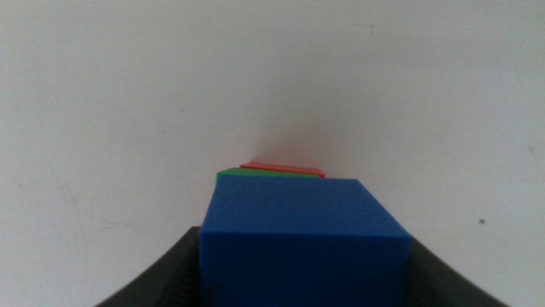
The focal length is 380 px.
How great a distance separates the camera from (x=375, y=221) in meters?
0.114

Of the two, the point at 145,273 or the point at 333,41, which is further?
the point at 333,41

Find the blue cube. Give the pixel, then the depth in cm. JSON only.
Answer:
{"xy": [300, 240], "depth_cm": 10.3}

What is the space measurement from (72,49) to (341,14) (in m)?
0.194

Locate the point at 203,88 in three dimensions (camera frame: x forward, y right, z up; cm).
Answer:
(27.5, -4.6, 4.8)

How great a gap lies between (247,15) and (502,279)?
0.833ft

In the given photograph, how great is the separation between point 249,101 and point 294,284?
18.5 cm

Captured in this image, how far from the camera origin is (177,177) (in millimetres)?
274

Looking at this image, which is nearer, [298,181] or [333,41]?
[298,181]

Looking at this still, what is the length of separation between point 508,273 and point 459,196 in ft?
0.201

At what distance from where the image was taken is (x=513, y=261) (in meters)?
0.263

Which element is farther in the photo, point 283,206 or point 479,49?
point 479,49

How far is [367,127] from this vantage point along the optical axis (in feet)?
0.883

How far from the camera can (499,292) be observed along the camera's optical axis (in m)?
0.262

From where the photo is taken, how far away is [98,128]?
27.7 cm

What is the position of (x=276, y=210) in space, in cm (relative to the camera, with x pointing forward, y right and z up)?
(12.2, 0.3, -1.7)

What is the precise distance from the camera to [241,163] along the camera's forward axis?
27.2cm

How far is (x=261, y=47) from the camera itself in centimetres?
27.4
